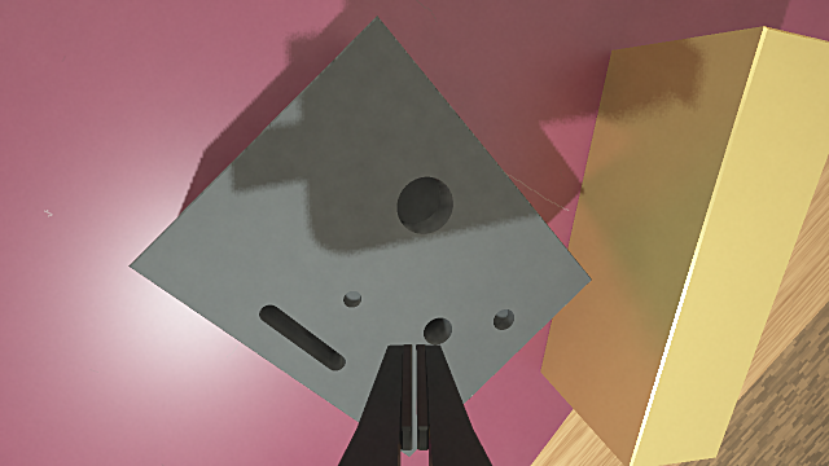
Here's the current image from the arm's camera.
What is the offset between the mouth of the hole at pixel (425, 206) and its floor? ~14 millimeters
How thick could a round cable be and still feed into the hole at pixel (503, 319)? ~9 millimeters
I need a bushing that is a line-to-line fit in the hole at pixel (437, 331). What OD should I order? ~11 millimeters
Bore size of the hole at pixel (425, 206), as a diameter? ~20 millimeters
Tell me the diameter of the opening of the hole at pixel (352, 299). ~6 millimeters
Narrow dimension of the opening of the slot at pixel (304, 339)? ~7 millimeters
